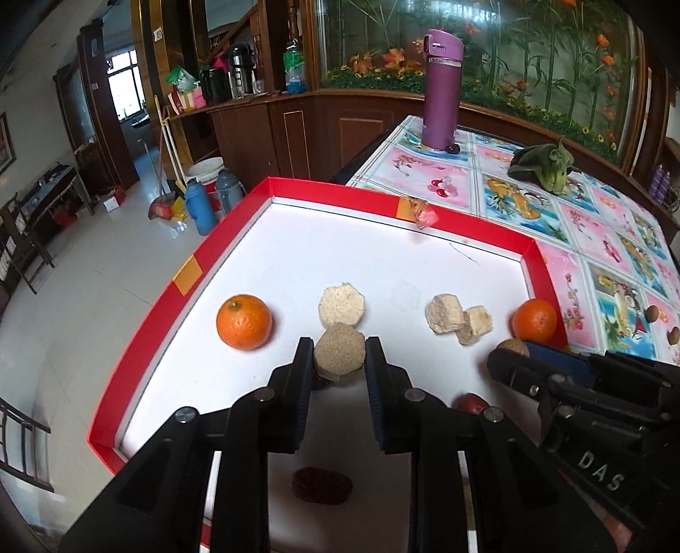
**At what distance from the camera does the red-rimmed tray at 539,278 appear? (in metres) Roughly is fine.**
0.16 m

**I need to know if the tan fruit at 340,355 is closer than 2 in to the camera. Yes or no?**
no

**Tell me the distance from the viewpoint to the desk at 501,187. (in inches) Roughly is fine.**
12 in

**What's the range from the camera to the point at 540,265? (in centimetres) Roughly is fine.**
17 cm

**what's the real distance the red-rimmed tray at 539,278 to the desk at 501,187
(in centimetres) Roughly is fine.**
20 cm

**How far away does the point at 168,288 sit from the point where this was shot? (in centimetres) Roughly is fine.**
14 cm

